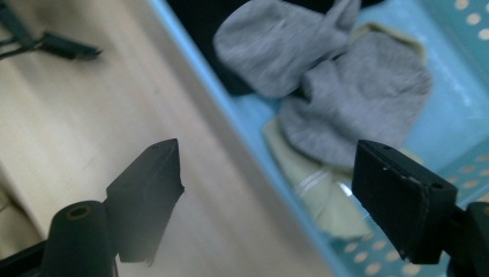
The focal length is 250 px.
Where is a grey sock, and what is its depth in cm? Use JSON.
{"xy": [276, 37], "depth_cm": 20.6}
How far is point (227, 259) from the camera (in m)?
0.209
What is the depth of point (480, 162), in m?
0.186
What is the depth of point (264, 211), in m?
0.211
